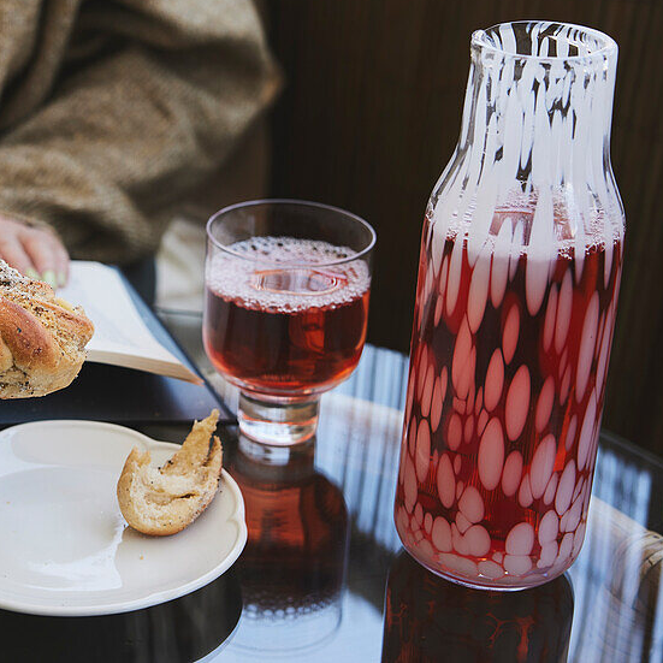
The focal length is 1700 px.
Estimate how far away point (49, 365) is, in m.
0.763
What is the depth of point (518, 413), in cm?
71.6
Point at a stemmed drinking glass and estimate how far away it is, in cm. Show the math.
Position in the image: (286, 308)
Opposite edges: (276, 443), (295, 200)
Apparent span = √((295 − 276)² + (443 − 200)²) = 244 px
Actual span ≈ 12.1 cm
Depth = focal length × actual span / apparent span = 1700 × 12.1 / 244 = 84.3 cm
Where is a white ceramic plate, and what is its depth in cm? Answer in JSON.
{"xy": [54, 525], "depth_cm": 78.6}
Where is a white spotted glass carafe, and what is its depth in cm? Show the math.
Position in the image: (513, 312)
Opposite edges: (481, 586), (549, 22)
Apparent span = √((549 − 481)² + (586 − 22)²) = 568 px
Actual span ≈ 23.8 cm
Depth = focal length × actual span / apparent span = 1700 × 23.8 / 568 = 71.2 cm
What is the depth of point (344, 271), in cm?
83.2
